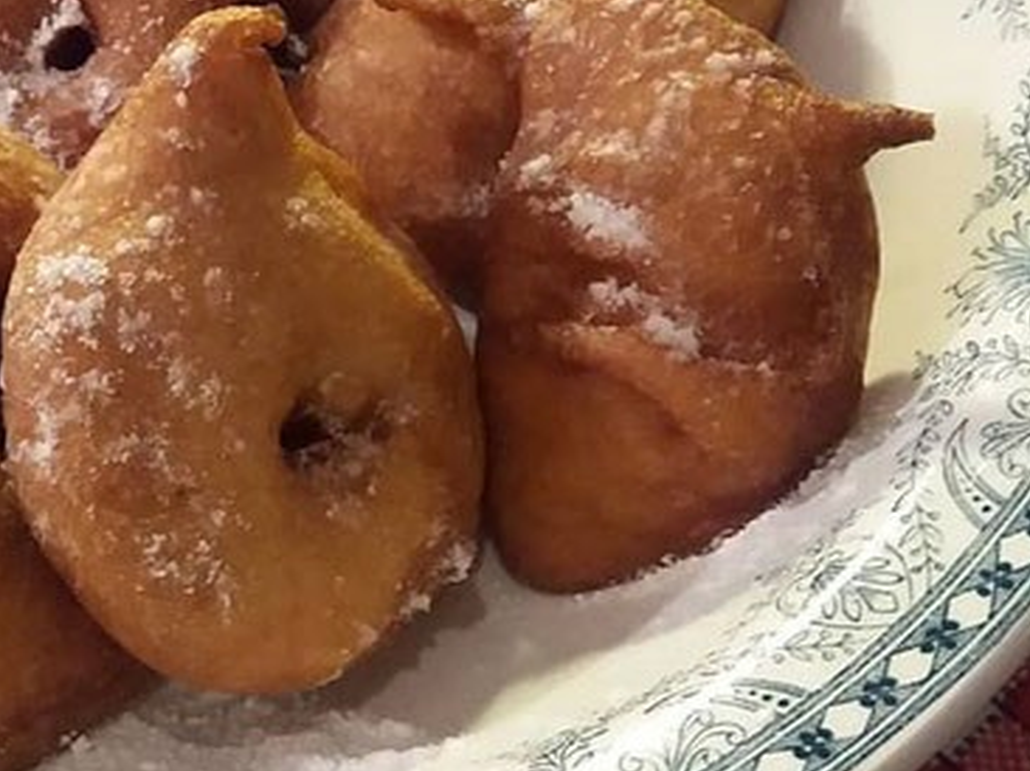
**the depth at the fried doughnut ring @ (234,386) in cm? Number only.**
47.2

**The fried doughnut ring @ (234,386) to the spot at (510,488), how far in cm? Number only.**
5.6

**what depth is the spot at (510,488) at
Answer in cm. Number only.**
50.2

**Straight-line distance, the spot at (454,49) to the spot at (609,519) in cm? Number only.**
7.9

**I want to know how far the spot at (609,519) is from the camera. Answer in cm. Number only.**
49.4

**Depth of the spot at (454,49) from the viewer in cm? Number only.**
52.2

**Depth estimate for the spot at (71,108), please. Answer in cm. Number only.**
52.6

